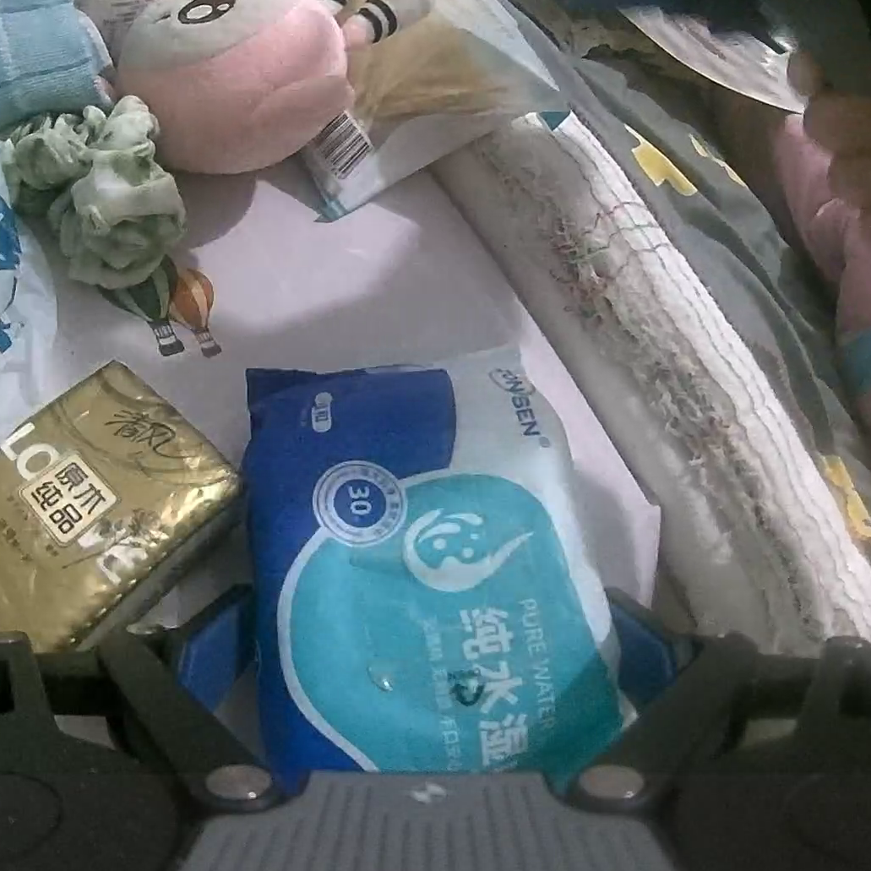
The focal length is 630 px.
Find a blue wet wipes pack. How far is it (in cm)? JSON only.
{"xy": [436, 623], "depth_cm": 11.4}
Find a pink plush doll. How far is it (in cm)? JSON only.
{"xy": [239, 63], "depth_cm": 17.7}
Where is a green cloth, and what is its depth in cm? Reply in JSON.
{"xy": [89, 170], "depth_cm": 15.4}
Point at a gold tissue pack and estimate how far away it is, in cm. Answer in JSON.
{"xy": [103, 498], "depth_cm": 13.0}
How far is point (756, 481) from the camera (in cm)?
24.1
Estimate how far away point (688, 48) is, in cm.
46.1
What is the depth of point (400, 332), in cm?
23.5
